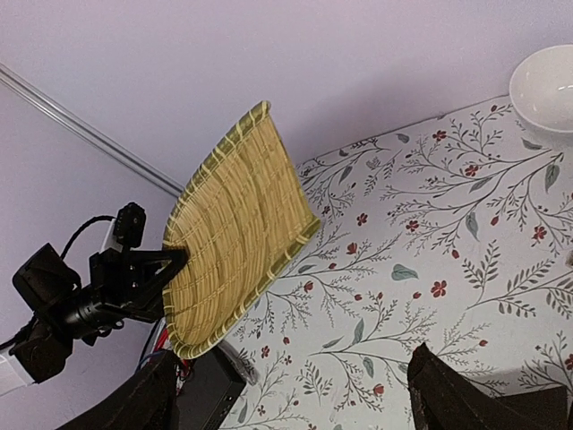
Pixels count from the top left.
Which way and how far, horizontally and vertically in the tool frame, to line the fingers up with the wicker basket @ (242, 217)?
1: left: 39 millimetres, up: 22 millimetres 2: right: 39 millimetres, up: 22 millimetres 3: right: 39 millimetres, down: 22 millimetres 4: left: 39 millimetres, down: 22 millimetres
4
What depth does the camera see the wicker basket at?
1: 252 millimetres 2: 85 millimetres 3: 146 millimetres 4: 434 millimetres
1
